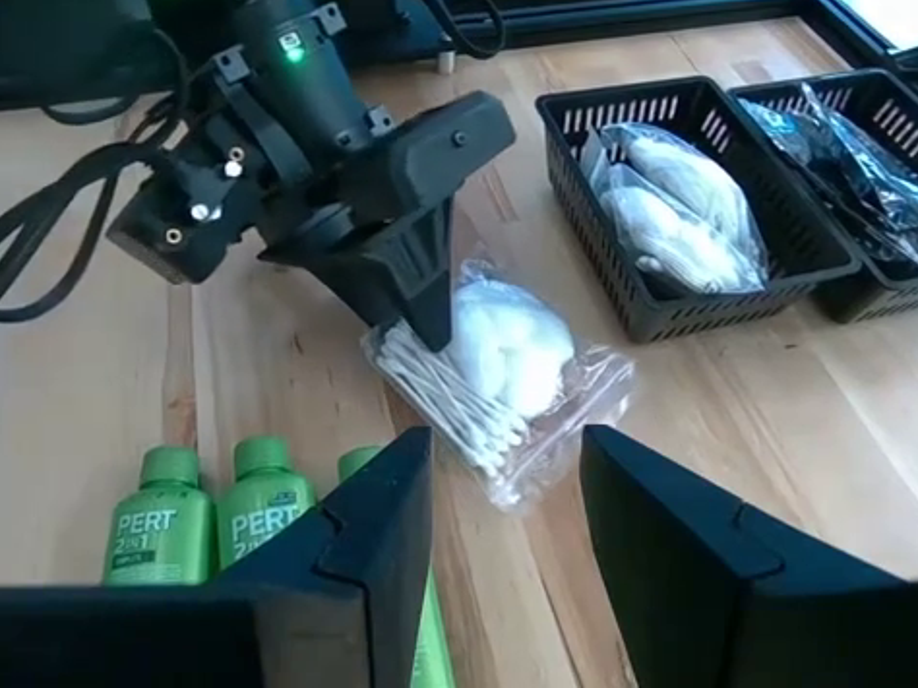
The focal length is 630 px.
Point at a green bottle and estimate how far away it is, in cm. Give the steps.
Position in the image: (159, 553)
Opposite edges: (115, 515), (212, 515)
Apparent size = 212 − 115 = 97 px
Physical size ≈ 3.6 cm
Depth = focal length × physical size ÷ apparent size = 630 × 3.6 ÷ 97 = 23.4 cm
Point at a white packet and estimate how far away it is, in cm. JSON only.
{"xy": [520, 384], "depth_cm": 29.2}
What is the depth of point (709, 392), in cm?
31.1
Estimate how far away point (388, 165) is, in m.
0.192
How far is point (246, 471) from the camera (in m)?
0.254
